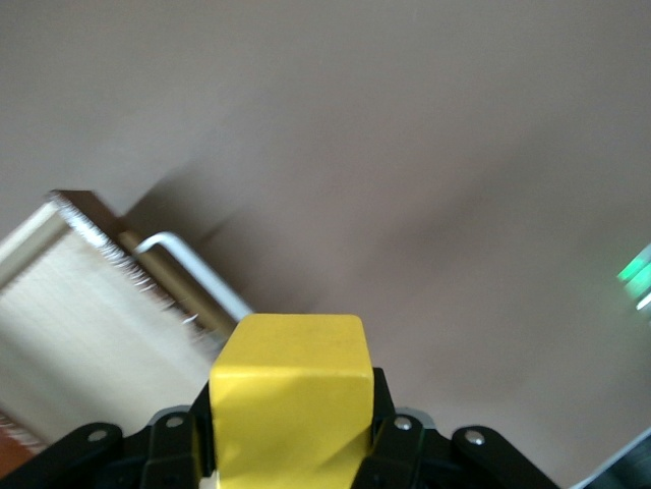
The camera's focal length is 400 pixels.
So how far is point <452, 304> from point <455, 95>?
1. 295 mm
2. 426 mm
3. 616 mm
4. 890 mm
1. 295 mm
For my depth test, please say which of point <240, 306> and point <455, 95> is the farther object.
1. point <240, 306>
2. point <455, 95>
2. point <455, 95>
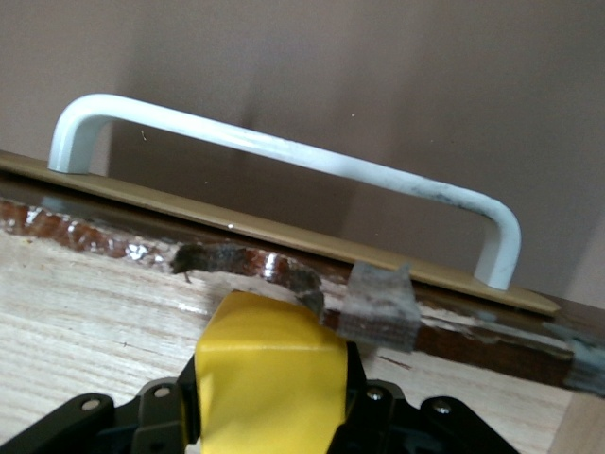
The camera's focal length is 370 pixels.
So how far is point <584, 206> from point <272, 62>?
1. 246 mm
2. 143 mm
1. 246 mm
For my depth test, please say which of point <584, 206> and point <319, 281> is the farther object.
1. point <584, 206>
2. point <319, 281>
1. point <584, 206>
